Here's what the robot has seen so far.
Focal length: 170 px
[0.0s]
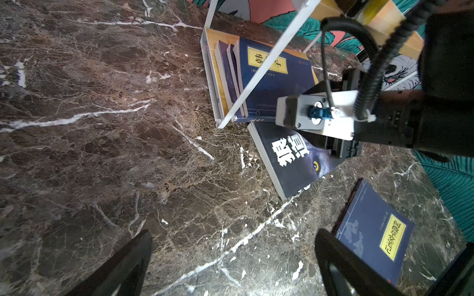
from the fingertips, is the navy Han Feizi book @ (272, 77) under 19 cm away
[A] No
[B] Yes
A

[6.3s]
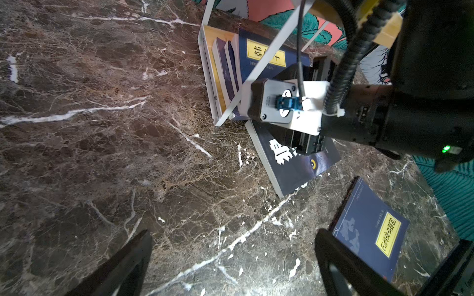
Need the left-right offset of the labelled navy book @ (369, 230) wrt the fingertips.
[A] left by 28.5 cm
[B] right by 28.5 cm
B

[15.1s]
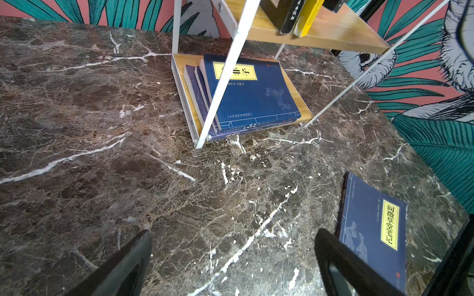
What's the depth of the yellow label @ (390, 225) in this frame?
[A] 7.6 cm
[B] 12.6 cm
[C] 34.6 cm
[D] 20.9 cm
C

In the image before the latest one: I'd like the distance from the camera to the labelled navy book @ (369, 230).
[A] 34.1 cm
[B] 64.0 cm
A

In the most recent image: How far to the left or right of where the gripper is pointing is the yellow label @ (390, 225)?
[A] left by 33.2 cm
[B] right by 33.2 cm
B

